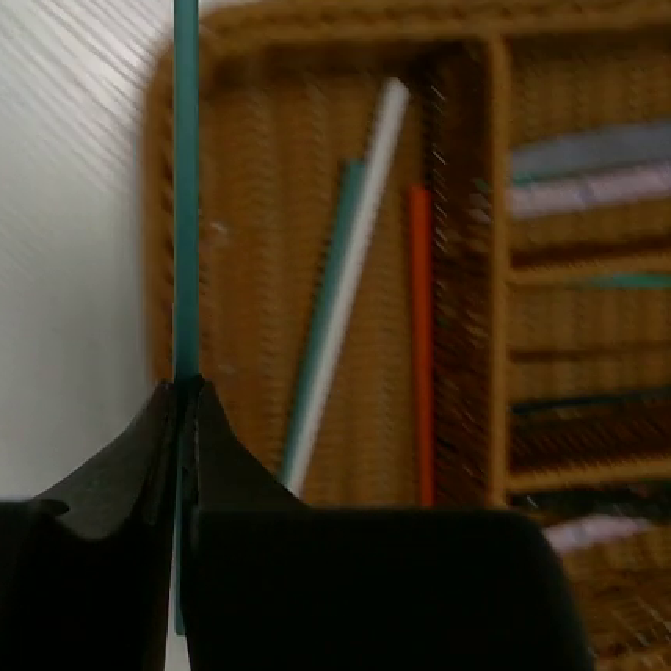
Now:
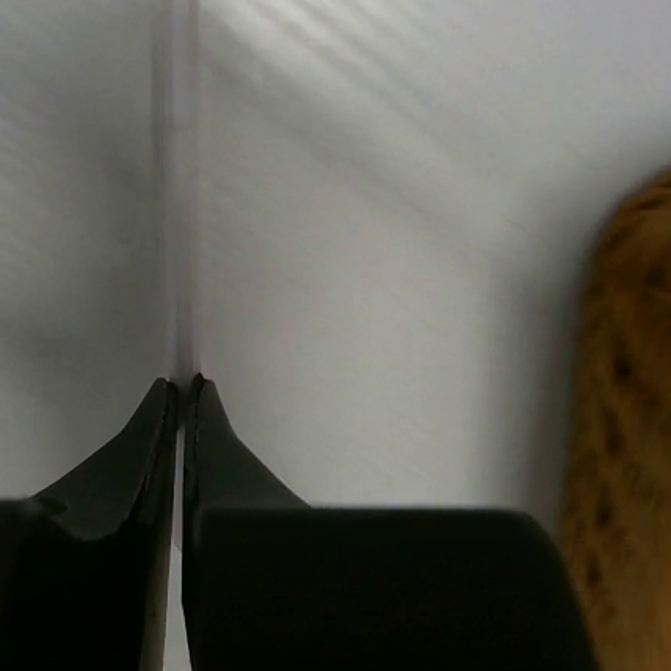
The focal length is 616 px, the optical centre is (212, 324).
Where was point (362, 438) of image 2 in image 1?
[23, 226]
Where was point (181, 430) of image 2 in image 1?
on the gripper
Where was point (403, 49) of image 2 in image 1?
out of view
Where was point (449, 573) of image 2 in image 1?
on the gripper
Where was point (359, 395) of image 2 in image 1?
[20, 190]
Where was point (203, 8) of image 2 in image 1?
out of view
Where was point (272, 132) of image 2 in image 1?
out of view
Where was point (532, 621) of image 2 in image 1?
on the gripper
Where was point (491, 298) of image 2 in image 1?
[101, 133]
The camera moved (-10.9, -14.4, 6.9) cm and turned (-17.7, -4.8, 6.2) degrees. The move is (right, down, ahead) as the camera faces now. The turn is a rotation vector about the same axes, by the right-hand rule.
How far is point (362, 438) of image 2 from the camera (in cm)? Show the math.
Same point in image 1: (23, 226)
Lens distortion: small
With the camera's turn undone = (23, 226) rotated by (17.7, 4.8, -6.2) degrees = (42, 40)
Parallax in y = 40 - 438 = -398 px
Pixels from centre = 40 - 324 = -284 px
Depth = (focal length * move down - pixels from centre * move ahead) / parallax = (616 * (-14.4) - (-284) * 6.9) / (-398) = (-8870.4 - (-1959.6)) / (-398) = -6910.8 / (-398) = 17.4 cm
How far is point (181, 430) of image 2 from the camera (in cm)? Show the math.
Same point in image 1: it moves with the camera, so can't triangulate
Depth by eye ≈ 11.4 cm
